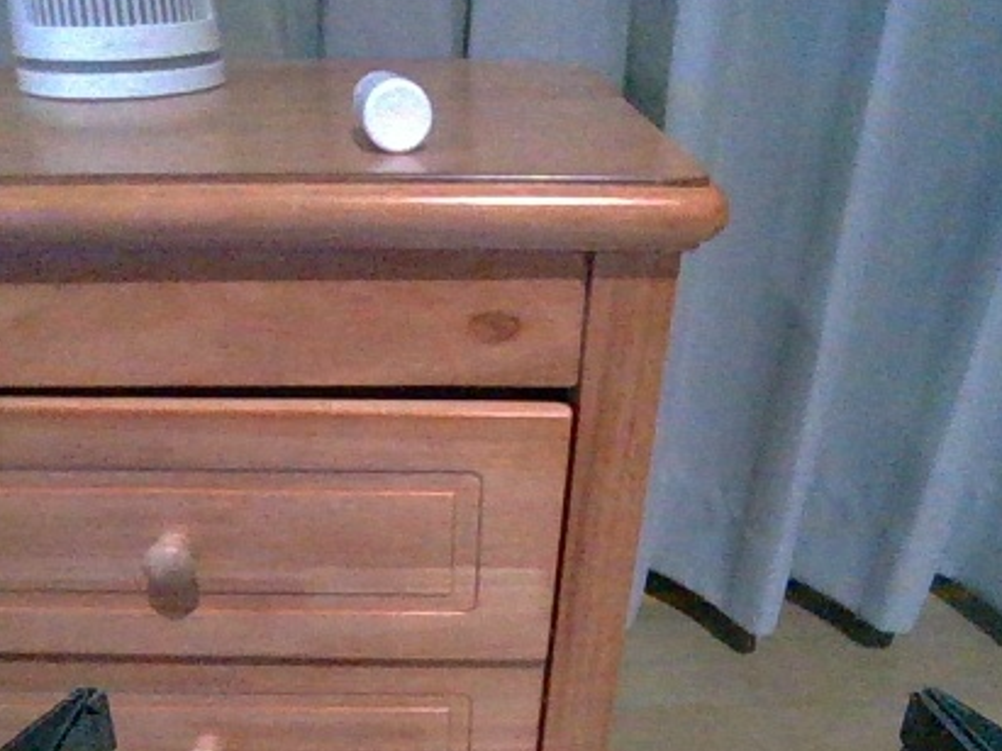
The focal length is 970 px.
Does the bottle near column 391, row 110 measure less than 0.02 metres from side to side? Return JSON. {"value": false}
From this vantage point, how far off is the bottle near column 391, row 110 (m)? Return JSON. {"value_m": 0.416}
Let me check the distance from the nightstand near column 630, row 401 to the round knob near column 171, row 566. Give it in m. Return JSON. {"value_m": 0.231}
Tell me the distance from the viewpoint to the drawer near column 376, row 525. Give it in m. Return JSON. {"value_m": 0.466}
What's the camera depth reading for the round knob near column 171, row 566 (m)? Return JSON. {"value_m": 0.472}
